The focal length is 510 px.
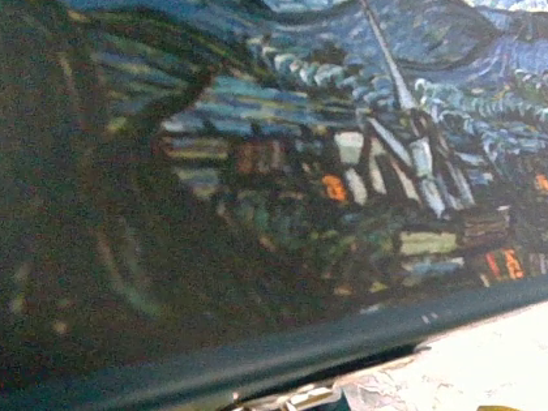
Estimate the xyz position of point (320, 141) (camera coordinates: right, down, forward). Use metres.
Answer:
(0.006, -0.008, 0.061)

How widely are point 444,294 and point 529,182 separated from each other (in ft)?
0.080

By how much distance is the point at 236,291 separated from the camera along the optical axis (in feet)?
0.166

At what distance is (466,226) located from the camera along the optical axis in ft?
0.205

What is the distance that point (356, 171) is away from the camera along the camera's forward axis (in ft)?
0.201

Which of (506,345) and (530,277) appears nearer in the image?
(530,277)

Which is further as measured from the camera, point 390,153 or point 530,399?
point 530,399

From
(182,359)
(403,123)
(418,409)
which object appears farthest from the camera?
(418,409)

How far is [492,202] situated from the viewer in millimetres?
66

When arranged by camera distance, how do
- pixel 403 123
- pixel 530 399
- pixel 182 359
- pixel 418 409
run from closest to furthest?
pixel 182 359
pixel 403 123
pixel 418 409
pixel 530 399

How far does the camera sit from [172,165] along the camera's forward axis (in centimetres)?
5.4

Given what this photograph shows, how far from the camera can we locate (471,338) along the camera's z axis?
150 millimetres

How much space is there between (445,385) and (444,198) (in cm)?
9.4

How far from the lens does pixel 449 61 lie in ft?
0.247

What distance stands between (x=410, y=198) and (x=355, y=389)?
78 millimetres

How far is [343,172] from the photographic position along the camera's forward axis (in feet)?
0.199

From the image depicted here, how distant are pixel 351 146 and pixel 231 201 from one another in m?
0.017

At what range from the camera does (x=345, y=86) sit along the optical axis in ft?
0.216

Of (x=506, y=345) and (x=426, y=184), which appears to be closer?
(x=426, y=184)

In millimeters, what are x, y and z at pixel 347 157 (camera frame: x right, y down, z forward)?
(9, -6, 62)

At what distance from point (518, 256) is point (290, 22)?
0.042 meters

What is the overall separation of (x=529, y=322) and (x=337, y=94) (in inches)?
5.51

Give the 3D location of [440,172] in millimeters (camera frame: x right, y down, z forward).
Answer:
(22, -4, 65)
